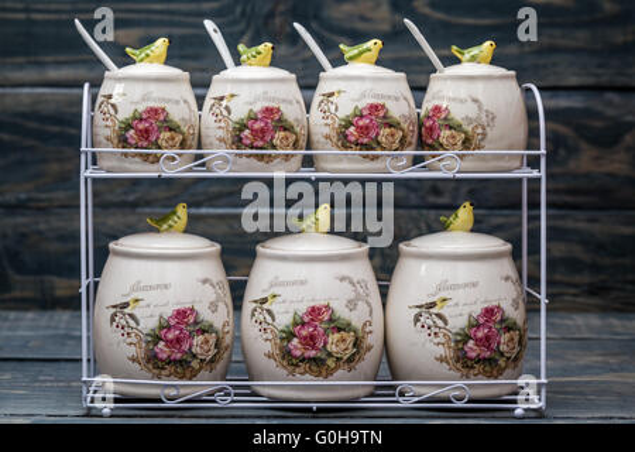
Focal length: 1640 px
> In this picture, how far from the camera is the ceramic spoon near column 424, row 44 (centimeters)? Roughly is fine.
It's roughly 122 cm from the lens.
> Which of the two, the white metal rack or the yellow bird figurine near column 476, row 52, is bigger when measured along its longest axis?
It'd be the white metal rack.
> How long is the jar lid near column 457, row 243, as best you can tell (centimeters)? Roughly is fine.
That's around 8 cm.
> How wide does the hand have to open to take the round ceramic jar near column 162, row 312 (centimeters)? Roughly is fine.
I'd say 10 cm.
> Tell me how wide the ceramic jar near column 456, row 312 is. Measure in centimeters. Roughly is fine.
It's about 10 cm across.
